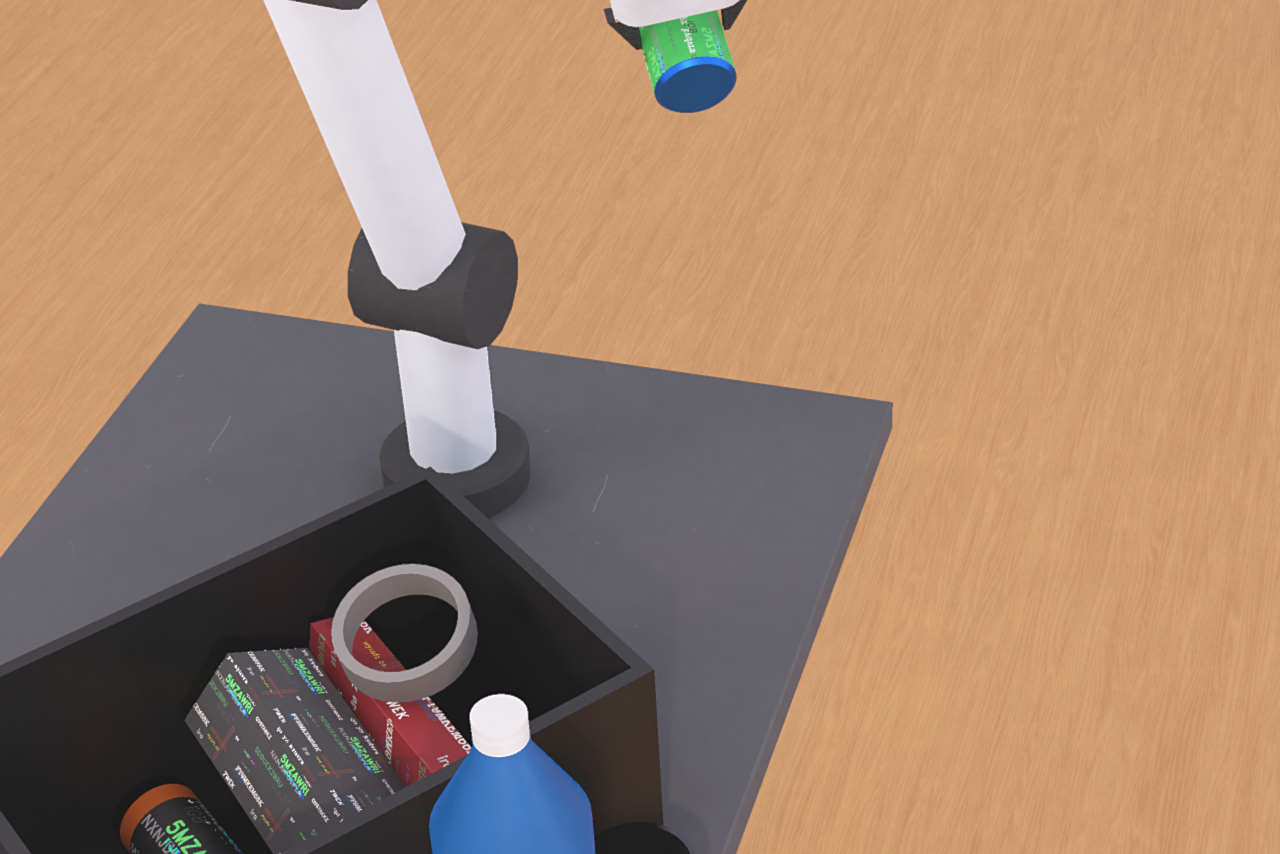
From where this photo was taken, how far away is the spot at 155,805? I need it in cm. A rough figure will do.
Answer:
About 158 cm
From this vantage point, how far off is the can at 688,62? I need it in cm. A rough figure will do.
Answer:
About 210 cm
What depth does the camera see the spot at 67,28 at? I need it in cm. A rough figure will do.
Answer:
About 447 cm
